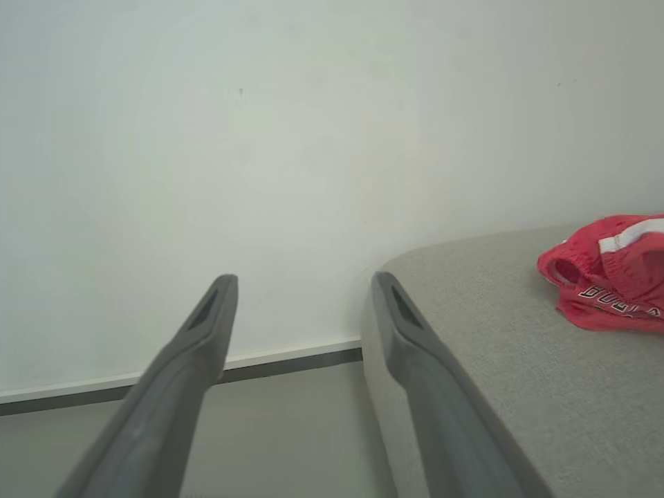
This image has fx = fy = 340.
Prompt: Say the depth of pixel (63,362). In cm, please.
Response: 69 cm

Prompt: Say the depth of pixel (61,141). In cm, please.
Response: 53 cm

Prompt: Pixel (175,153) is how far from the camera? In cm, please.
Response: 56 cm

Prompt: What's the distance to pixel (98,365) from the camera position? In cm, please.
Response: 70 cm

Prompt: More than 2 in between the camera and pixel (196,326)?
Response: yep

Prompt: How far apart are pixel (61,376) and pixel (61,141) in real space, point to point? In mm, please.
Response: 516 mm

